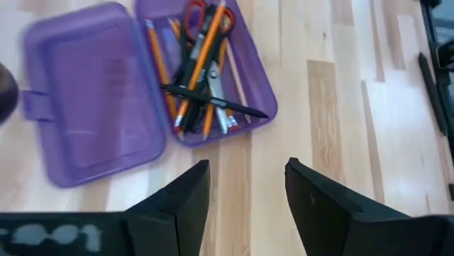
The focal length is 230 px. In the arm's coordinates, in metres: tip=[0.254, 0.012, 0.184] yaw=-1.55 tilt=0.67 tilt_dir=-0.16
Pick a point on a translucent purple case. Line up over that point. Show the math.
Translucent purple case: at (95, 106)
Where the gripper would land: (215, 190)
Offset right in the image ≈ -0.158 m
Offset up in the image ≈ 0.103 m
Image right, in the arm's axes = (cos(yaw), sin(yaw)) = (cos(-1.55), sin(-1.55)) = (0.021, -1.000)
Image up, in the arm's axes = (-sin(yaw), cos(yaw)) = (1.000, 0.021)
Move = offset right * image right + offset up * image up = -0.158 * (0.021, -1.000) + 0.103 * (1.000, 0.021) = (0.100, 0.160) m
Goal = tip + move = (0.254, 0.012) + (0.100, 0.160) = (0.354, 0.172) m
Length of the move = sqrt(0.100^2 + 0.160^2) = 0.189 m
Already lined up (within 0.02 m)? 0.189 >= 0.02, so no
